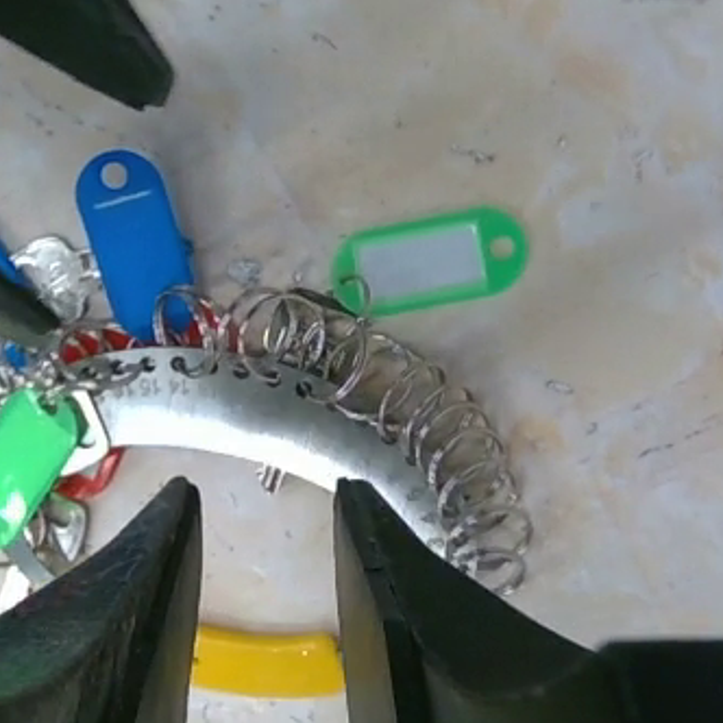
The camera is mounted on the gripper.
(1) To stack the green-tag key near (20,456) on top of the green tag near (460,255), which way across the picture must the green-tag key near (20,456) be moved, left or right?
Solution: right
(2) Hand placement for shoving the green-tag key near (20,456) away from the gripper: right or left side of it, from the camera's view?
Solution: right
(3) Which of the gripper's sides, right or left, faces the green tag near (460,255) from the wrist camera's view?
Solution: right
